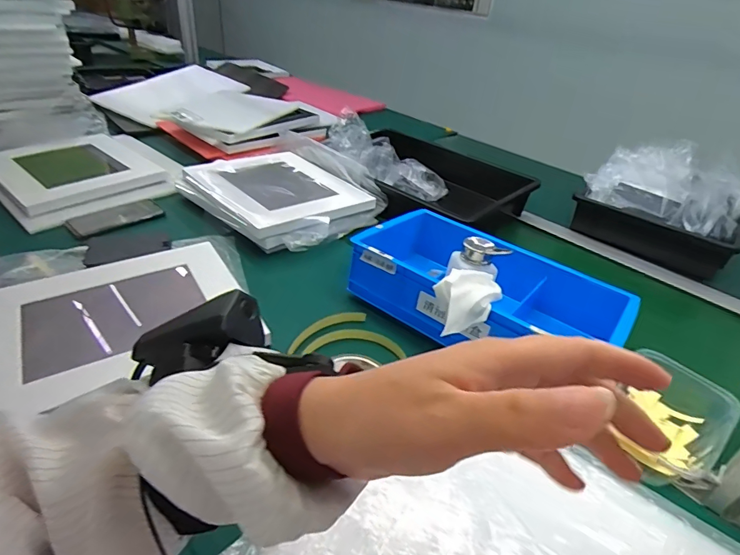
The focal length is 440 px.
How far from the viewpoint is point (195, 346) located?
0.730ft

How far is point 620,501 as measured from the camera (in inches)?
15.90

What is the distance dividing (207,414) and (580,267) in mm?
998

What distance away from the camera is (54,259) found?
2.095 feet

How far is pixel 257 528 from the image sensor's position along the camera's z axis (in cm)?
16.4

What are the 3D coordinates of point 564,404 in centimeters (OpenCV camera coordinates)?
(5.6, 3.7, 12.7)

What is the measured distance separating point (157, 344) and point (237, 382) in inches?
3.70

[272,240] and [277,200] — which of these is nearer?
[272,240]

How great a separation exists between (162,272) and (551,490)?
57.0 centimetres

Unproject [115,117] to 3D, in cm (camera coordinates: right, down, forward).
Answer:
(-67.7, -42.7, 116.5)

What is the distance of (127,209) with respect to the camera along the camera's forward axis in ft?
2.655

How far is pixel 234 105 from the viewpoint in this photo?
1111 mm

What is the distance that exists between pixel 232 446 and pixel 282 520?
0.041 meters

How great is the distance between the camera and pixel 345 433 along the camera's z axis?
15.7 centimetres

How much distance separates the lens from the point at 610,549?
14.64 inches

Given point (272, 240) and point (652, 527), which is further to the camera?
point (272, 240)

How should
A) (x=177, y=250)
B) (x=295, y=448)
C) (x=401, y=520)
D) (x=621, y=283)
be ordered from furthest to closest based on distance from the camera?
(x=621, y=283), (x=177, y=250), (x=401, y=520), (x=295, y=448)

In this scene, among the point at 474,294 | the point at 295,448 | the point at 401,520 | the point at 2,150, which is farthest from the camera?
the point at 2,150

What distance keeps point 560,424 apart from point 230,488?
113 millimetres

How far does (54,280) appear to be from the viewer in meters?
0.593

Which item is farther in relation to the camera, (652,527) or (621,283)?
(621,283)

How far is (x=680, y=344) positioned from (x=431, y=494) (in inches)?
33.56

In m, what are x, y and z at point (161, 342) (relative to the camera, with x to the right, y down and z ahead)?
(-0.114, 0.036, 0.239)
